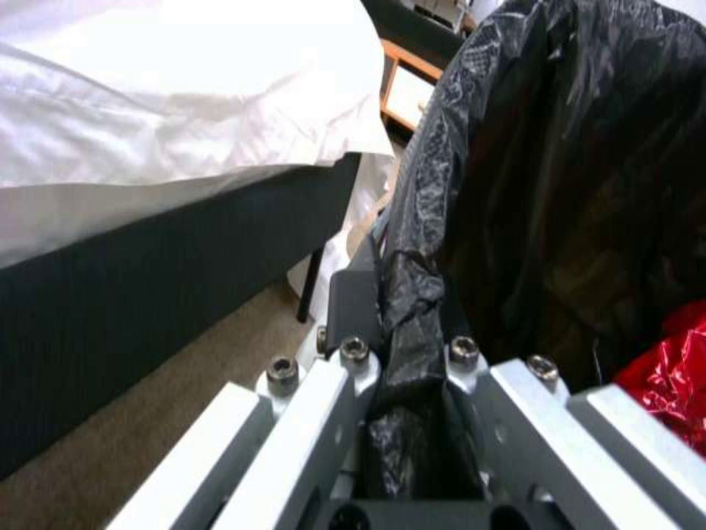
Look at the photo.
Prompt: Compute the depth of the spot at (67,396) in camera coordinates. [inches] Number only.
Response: 14

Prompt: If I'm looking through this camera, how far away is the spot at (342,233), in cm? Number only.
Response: 83

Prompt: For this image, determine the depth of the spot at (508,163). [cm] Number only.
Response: 17

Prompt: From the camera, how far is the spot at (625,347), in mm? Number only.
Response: 212

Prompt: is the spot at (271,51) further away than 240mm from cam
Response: Yes.

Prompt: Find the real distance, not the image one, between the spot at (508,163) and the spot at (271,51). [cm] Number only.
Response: 30

